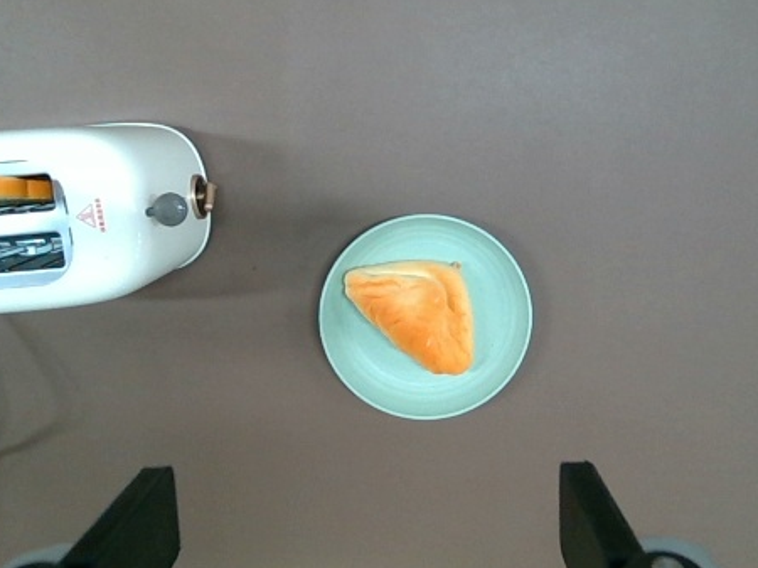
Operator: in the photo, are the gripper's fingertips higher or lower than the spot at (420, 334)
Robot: lower
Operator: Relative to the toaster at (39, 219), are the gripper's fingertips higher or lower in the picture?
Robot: lower
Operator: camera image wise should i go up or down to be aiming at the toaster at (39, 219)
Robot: up
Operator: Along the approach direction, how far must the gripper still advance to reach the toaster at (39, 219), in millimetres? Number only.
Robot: 307
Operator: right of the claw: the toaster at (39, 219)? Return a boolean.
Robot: false
